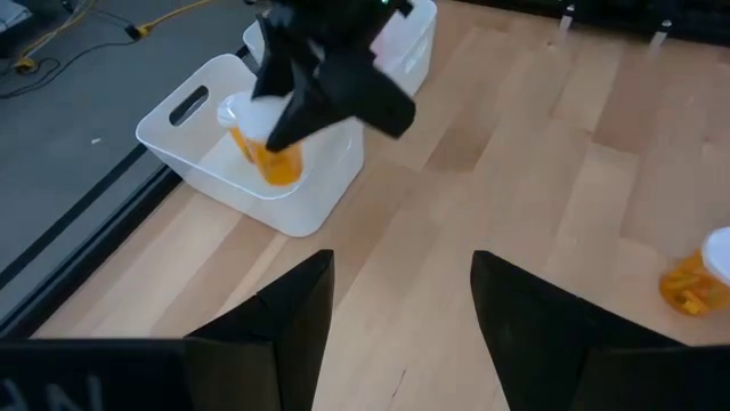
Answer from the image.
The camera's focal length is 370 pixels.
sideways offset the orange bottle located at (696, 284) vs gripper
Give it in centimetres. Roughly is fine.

23 centimetres right.

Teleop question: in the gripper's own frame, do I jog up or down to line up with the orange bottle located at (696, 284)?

Down.

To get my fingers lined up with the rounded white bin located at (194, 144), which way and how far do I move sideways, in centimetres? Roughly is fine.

21 centimetres left.

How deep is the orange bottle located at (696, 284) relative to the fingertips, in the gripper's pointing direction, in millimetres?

133 millimetres.

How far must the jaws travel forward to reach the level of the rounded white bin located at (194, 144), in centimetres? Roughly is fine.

31 centimetres.

